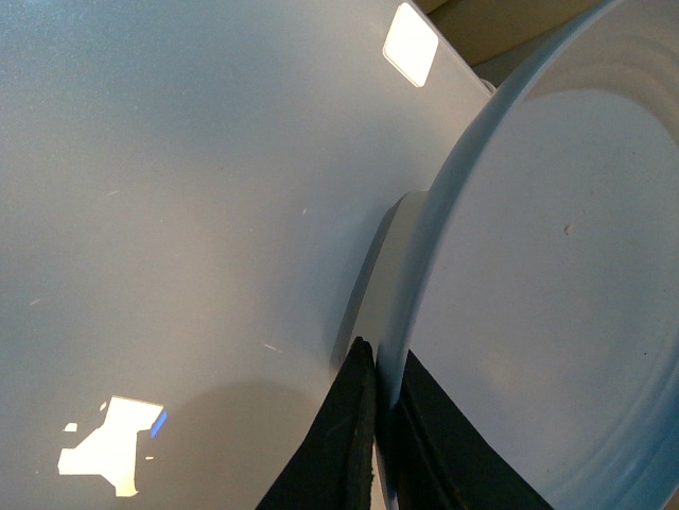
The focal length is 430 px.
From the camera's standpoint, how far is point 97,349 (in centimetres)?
32.5

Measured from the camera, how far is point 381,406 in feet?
0.276

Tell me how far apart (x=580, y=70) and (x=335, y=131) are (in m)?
0.350

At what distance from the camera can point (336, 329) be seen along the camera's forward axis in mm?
459

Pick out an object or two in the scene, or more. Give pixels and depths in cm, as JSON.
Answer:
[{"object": "plate", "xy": [552, 276], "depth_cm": 14.2}]

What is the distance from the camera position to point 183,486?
367 mm

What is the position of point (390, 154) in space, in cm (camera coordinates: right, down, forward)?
(6.1, -12.4, 49.7)

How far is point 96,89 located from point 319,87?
0.689ft

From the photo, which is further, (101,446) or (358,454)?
(101,446)

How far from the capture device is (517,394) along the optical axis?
14.7 cm

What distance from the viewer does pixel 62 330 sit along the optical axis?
0.311 meters

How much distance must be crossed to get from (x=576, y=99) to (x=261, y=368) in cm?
35.2

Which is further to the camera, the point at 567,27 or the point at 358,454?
the point at 567,27

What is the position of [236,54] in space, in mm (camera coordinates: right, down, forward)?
(-94, -188, 385)

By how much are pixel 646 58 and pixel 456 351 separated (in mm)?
106

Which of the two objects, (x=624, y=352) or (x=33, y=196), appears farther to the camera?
(x=33, y=196)

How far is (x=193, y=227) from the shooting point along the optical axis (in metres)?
0.367

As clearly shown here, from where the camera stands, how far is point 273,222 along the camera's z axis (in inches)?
16.22
